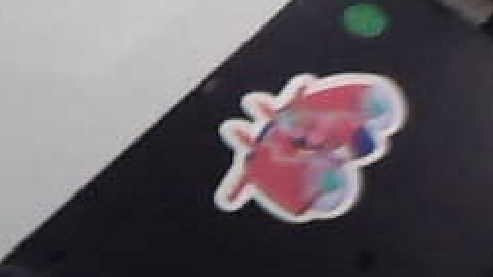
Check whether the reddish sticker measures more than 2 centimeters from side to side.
Yes
